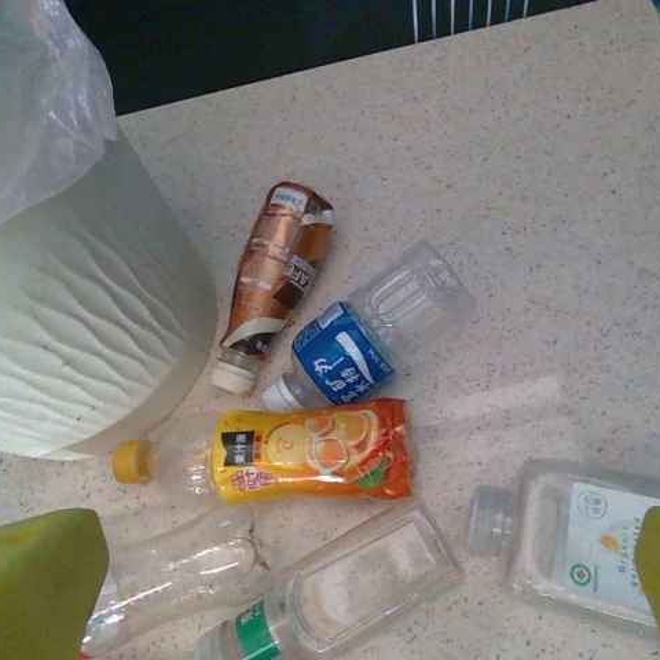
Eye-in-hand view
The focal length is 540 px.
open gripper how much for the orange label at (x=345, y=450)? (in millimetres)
51 mm
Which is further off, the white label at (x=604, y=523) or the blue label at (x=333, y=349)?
the blue label
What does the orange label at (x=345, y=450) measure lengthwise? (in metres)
0.122 m
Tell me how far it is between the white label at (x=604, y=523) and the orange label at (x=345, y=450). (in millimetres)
153 mm
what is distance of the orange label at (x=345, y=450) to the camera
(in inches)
12.9 in
